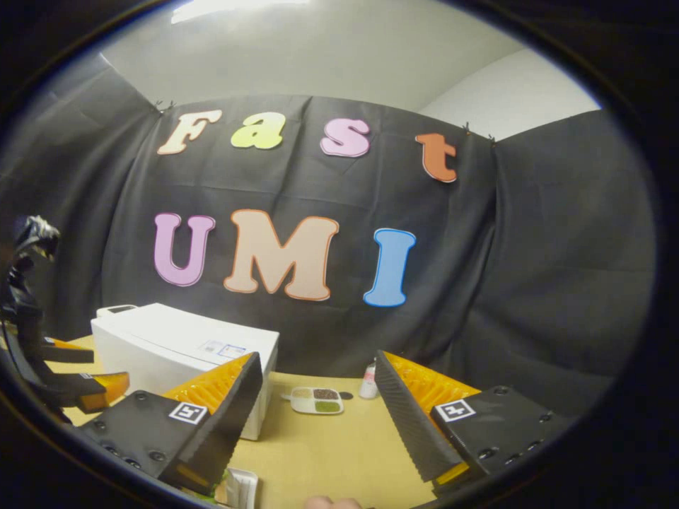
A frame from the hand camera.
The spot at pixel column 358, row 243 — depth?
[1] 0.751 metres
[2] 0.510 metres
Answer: [1]
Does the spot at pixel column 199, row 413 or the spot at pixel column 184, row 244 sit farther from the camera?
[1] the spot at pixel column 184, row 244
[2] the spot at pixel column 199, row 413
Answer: [1]
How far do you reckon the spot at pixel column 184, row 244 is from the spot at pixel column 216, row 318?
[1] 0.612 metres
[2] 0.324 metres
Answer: [2]
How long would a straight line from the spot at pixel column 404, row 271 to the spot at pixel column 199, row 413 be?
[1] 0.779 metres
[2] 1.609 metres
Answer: [1]
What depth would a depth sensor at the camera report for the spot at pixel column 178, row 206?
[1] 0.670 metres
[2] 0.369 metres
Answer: [1]
